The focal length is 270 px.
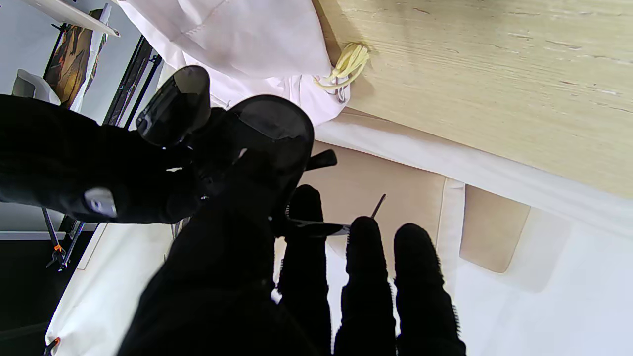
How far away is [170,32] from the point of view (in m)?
0.235

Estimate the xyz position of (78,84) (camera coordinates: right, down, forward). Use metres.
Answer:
(-1.347, -0.584, 1.581)

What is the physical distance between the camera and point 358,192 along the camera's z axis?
0.533 meters

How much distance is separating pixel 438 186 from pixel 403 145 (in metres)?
0.098

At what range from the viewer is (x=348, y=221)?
20.58 inches

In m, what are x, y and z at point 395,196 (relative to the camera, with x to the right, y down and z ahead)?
(0.164, 0.024, 0.496)

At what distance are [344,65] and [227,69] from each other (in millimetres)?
143

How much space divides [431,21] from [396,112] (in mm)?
241

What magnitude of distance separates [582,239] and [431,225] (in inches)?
7.52

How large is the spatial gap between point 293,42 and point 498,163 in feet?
1.235

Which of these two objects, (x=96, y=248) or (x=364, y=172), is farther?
(x=96, y=248)

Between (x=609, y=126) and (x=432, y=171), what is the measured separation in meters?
0.241

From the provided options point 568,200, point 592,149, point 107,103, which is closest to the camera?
point 592,149

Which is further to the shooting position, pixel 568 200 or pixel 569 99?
pixel 568 200

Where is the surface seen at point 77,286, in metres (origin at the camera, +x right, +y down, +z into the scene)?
(-0.756, 0.342, 0.884)

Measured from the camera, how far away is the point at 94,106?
2.125 meters

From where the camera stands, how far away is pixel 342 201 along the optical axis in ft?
1.780

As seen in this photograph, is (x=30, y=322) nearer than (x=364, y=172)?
No

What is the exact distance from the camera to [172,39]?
23.9 cm

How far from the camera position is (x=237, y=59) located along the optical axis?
0.273 meters

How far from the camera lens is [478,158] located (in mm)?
445

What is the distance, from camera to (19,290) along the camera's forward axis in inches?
89.72

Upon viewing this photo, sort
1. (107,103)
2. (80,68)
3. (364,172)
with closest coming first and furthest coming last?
(364,172)
(80,68)
(107,103)
